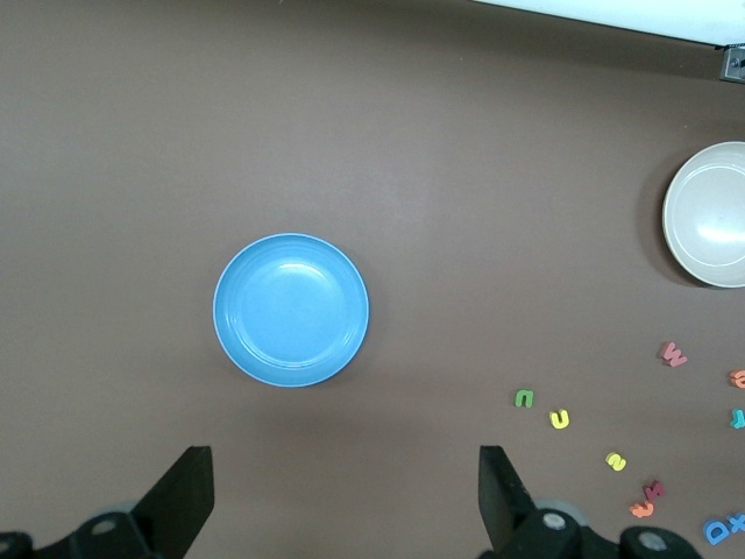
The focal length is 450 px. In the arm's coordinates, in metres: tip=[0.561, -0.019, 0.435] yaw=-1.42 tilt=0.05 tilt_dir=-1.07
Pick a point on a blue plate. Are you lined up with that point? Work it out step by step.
Blue plate: pixel (291, 311)
Where the gripper would land: (353, 309)
Offset right in the picture ≈ -0.082 m
Offset up in the picture ≈ -0.003 m
Picture right, in the arm's axes = (cos(yaw), sin(yaw)) = (cos(-1.42), sin(-1.42)) = (0.150, -0.989)
Picture up, in the arm's axes = (-sin(yaw), cos(yaw)) = (0.989, 0.150)
Move = offset right × picture right + offset up × picture up = -0.082 × (0.150, -0.989) + (-0.003) × (0.989, 0.150) = (-0.015, 0.081) m
Goal = tip + move = (0.561, -0.019) + (-0.015, 0.081) = (0.546, 0.062) m
Length of the move = √((-0.015)² + 0.081²) = 0.082 m
Lined up (within 0.02 m)? 0.082 ≥ 0.02, so no
